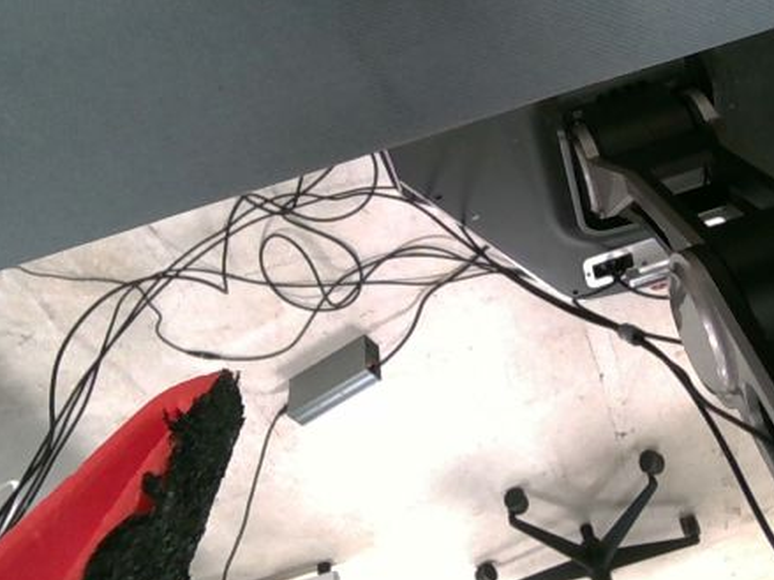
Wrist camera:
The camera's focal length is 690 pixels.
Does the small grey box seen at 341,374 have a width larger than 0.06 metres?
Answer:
yes
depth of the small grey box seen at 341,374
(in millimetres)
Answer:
About 1418 millimetres.
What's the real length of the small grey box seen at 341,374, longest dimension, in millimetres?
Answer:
I'd guess 230 millimetres.
